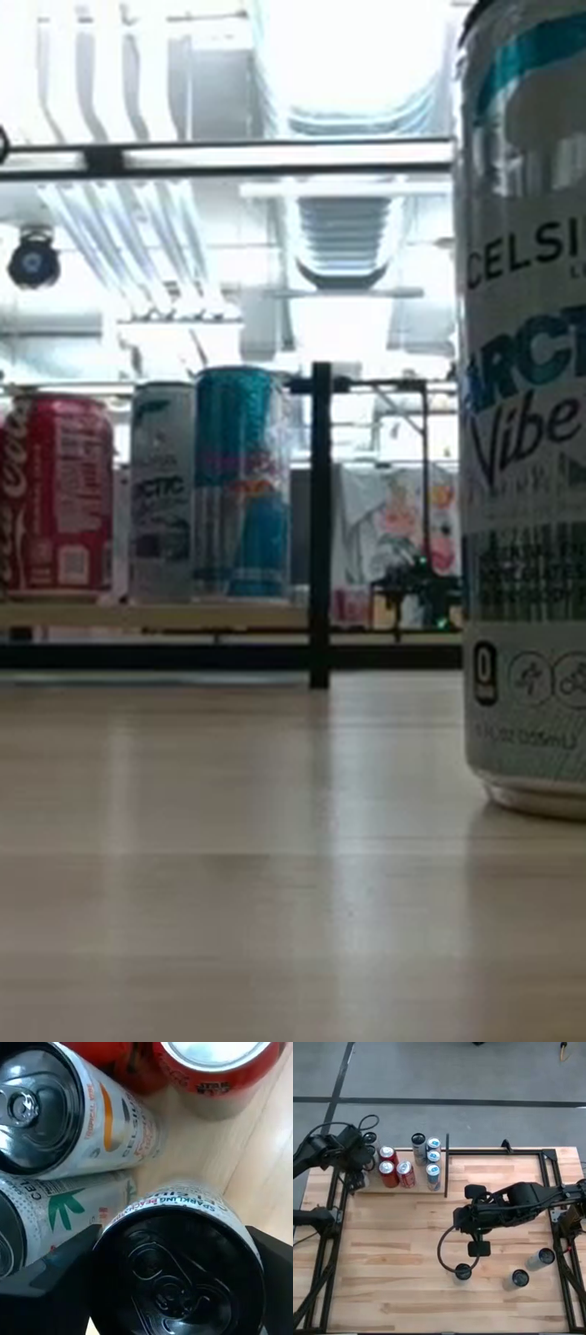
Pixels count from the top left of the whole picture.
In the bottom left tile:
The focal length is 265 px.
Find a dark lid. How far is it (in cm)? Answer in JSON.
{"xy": [175, 1255], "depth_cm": 7.6}
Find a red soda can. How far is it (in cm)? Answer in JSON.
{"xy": [221, 1070], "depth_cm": 10.9}
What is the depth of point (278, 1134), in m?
0.26
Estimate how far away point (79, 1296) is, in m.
0.08
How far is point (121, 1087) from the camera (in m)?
0.14
